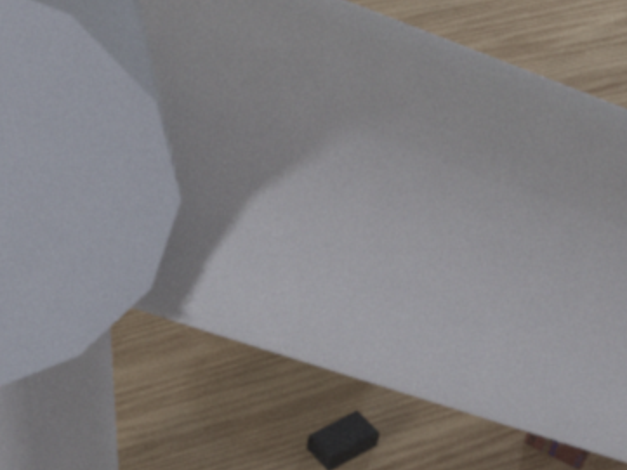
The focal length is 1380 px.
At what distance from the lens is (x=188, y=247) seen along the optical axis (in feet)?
0.955

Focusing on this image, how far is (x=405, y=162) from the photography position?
11.63 inches

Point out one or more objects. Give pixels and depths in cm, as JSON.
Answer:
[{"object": "block", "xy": [343, 441], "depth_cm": 87.9}]

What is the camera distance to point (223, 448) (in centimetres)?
88.3

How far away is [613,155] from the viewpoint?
31.7cm

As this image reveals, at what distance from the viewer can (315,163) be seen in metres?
0.290

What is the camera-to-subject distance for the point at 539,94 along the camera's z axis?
32.1cm

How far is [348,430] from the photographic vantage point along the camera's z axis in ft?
2.906
